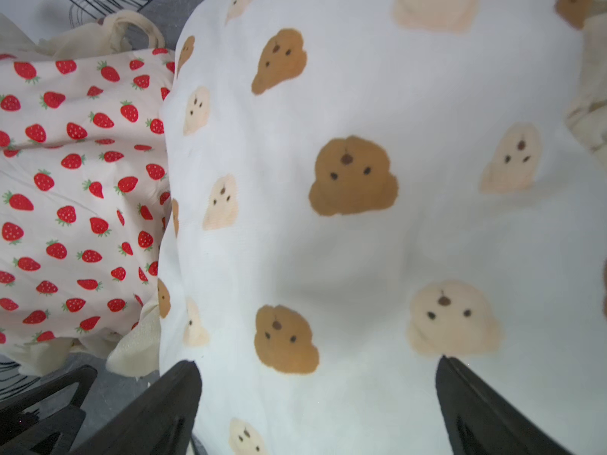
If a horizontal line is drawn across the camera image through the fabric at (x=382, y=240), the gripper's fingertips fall below it.
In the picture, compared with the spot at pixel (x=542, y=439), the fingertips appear higher.
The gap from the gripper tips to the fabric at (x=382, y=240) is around 6 cm.
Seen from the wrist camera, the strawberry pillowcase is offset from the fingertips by 26 cm left.
